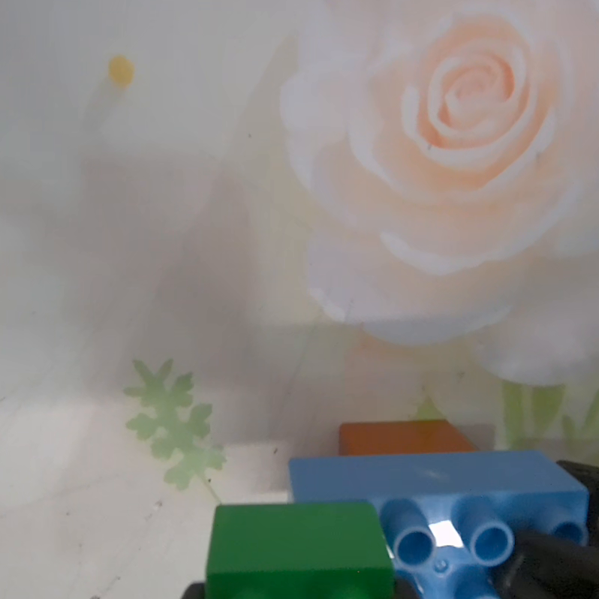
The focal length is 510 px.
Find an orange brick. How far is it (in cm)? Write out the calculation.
Pixel: (420, 437)
Endpoints: (339, 440), (463, 435)
Size in the image = √((463 - 339)² + (440 - 435)²) = 124 px
Actual size ≈ 3.7 cm
Depth = focal length × actual size / size in the image = 510 × 3.7 / 124 = 15.2 cm
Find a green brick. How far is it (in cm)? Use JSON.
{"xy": [300, 564], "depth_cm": 8.3}
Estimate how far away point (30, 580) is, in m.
0.14
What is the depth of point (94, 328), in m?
0.13
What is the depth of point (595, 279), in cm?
14.5
